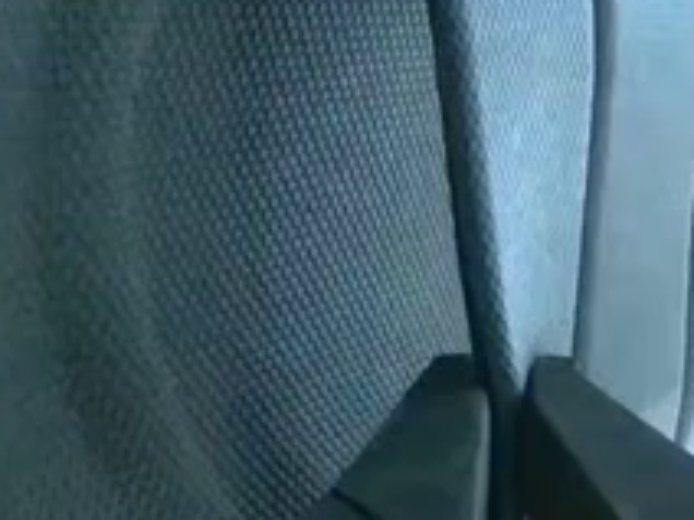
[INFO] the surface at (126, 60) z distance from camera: 92 millimeters
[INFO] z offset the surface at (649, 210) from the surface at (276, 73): 22 millimeters
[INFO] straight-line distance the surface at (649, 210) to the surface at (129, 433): 64 millimeters
